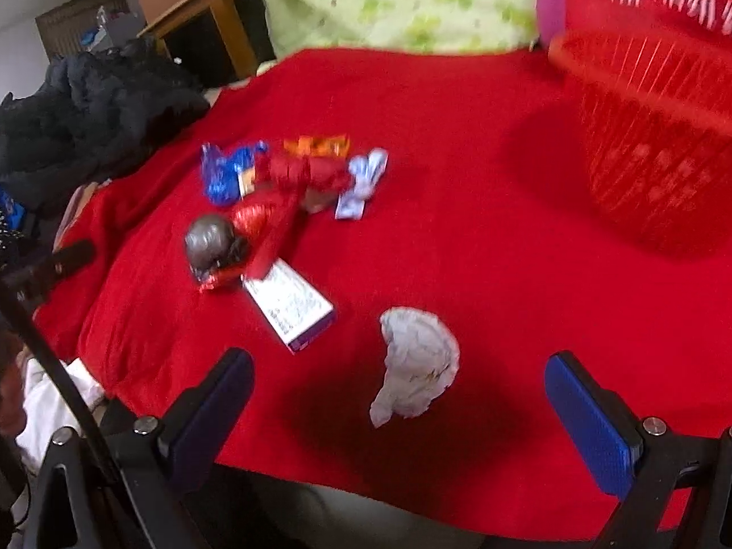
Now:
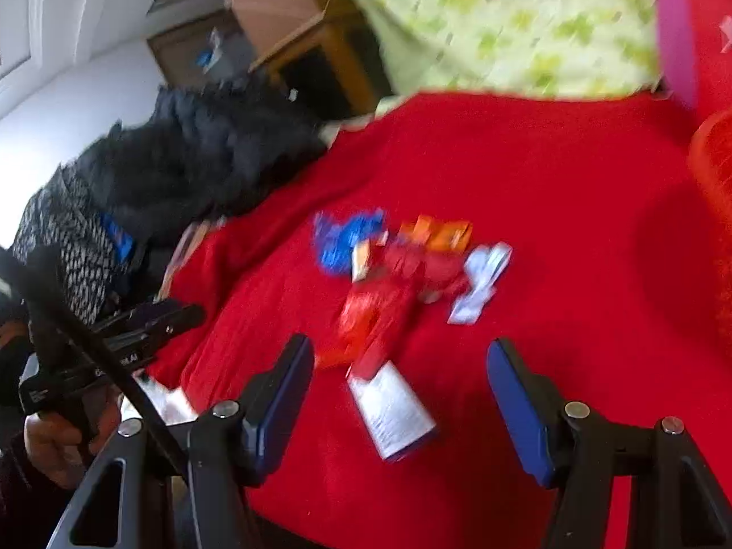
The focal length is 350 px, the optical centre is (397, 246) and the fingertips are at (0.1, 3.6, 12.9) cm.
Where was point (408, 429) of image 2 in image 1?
[306, 313]
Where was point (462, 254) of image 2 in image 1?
[344, 160]
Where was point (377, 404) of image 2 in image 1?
[273, 297]
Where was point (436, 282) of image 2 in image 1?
[320, 183]
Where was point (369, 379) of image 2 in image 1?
[262, 277]
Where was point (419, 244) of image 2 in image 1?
[302, 155]
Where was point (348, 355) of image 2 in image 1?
[240, 267]
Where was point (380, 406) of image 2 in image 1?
[276, 298]
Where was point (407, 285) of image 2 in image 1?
[293, 190]
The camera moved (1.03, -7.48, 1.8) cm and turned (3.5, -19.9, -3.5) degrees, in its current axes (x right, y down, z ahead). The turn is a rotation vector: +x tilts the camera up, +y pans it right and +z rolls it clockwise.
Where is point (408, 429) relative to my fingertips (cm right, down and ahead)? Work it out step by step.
In image 1: (306, 313)
Lens distortion: too large to triangulate
Depth ≈ 24.0 cm
Right of the camera ≈ 0.9 cm
Down from the camera ≈ 13.9 cm
From the fingertips = (right, down, depth) - fingertips = (0.9, 13.9, 24.0) - (0.1, 3.6, 12.9) = (0.8, 10.3, 11.1) cm
Between the fingers? no
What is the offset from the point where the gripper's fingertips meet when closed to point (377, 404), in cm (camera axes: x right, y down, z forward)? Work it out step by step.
In image 1: (273, 297)
Lens distortion: too large to triangulate
Depth ≈ 26.7 cm
Right of the camera ≈ -1.6 cm
Down from the camera ≈ 12.9 cm
From the fingertips = (right, down, depth) - fingertips = (-1.6, 12.9, 26.7) - (0.1, 3.6, 12.9) = (-1.7, 9.3, 13.8) cm
Between the fingers? no
